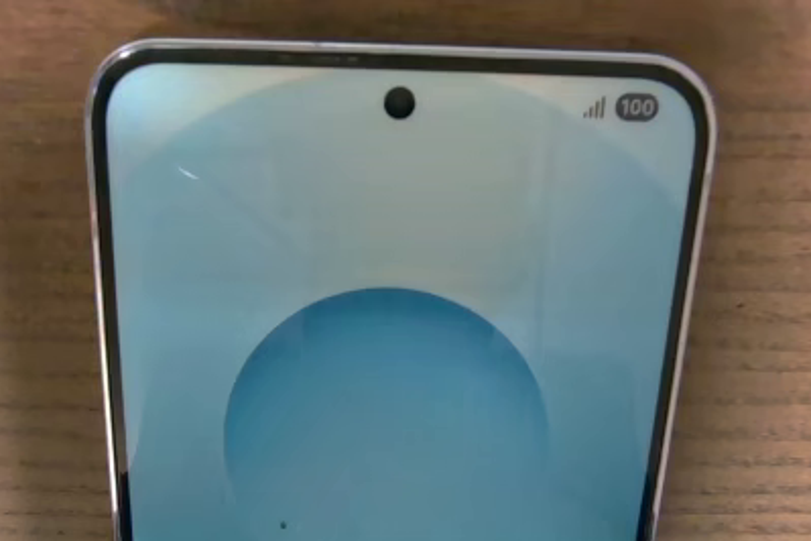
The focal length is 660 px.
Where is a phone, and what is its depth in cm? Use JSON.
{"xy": [387, 367], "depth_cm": 7.9}
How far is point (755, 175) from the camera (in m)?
0.08
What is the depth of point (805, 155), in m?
0.08
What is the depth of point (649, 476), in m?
0.08
